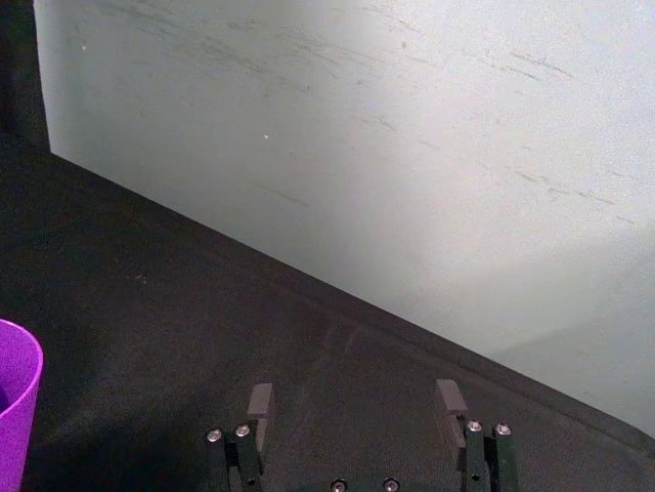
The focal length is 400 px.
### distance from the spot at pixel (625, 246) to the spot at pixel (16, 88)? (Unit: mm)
1025 millimeters

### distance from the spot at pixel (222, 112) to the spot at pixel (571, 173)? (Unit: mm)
569 millimeters

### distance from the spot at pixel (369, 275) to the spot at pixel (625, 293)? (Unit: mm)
398 millimeters

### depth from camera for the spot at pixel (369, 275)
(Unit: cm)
73.7 centimeters

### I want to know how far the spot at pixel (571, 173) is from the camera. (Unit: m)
0.573 meters

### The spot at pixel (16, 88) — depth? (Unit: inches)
27.5 inches

